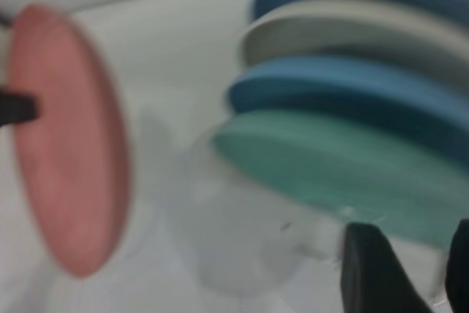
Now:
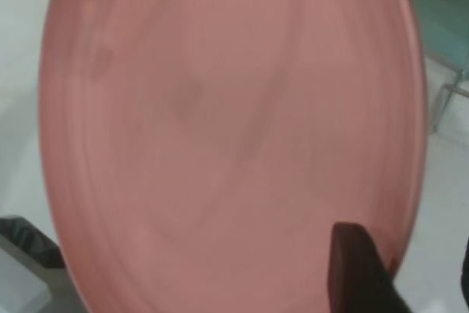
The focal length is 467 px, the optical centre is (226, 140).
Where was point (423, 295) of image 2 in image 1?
out of view
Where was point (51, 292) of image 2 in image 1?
out of view
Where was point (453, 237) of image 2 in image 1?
out of view
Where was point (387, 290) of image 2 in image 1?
on the gripper
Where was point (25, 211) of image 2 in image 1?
out of view
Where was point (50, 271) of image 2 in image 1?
out of view
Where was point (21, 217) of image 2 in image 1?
out of view
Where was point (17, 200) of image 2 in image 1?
out of view
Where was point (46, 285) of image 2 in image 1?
out of view
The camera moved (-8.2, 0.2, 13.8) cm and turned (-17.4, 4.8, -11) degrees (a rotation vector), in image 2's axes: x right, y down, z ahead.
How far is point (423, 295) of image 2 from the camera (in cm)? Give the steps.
In image 1: out of view, so can't triangulate
Depth by eye ≈ 28.1 cm
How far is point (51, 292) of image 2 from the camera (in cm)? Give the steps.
In image 1: out of view, so can't triangulate
Depth by eye ≈ 107.3 cm
